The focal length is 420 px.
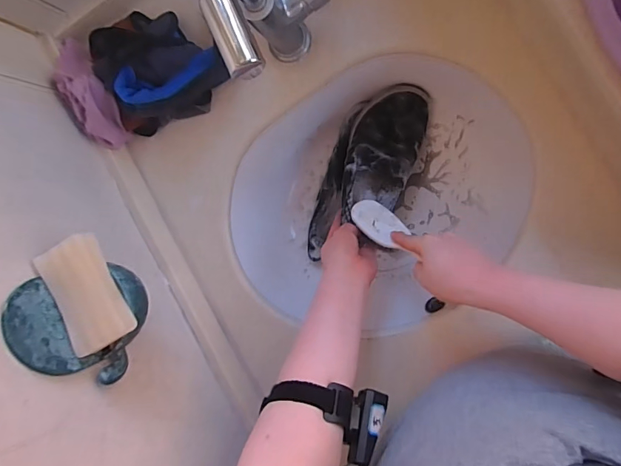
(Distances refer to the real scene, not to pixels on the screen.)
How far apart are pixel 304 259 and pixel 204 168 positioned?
0.212 m

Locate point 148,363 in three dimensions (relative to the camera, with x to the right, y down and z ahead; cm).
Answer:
(-16.9, 13.6, 49.2)

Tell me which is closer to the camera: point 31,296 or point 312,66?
point 31,296

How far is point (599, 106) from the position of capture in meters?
0.395

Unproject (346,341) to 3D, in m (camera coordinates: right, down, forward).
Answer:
(0.041, 0.115, 0.463)

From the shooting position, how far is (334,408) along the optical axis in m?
0.423

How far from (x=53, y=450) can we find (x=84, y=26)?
51.3cm

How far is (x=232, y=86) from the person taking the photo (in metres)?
0.572

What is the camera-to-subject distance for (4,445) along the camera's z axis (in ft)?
1.138

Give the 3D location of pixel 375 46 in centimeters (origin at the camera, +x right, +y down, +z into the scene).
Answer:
(8.7, -24.9, 52.6)

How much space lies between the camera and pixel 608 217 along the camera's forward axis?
0.464 m

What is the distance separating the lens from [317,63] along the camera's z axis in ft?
1.774

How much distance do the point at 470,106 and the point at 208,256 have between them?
442 mm

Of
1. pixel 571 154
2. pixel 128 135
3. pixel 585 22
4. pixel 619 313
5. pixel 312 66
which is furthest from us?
pixel 128 135

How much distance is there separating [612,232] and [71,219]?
636mm

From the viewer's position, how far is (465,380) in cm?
43.8

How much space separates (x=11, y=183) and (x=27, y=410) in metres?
0.227

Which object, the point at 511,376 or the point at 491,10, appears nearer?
the point at 511,376

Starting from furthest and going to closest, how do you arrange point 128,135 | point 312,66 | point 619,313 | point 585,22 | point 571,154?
point 128,135 → point 312,66 → point 571,154 → point 585,22 → point 619,313

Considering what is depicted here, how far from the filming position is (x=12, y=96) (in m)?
0.502

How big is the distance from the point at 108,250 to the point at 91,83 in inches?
8.24

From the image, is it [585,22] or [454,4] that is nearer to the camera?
[585,22]

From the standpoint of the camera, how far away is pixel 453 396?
1.389 feet
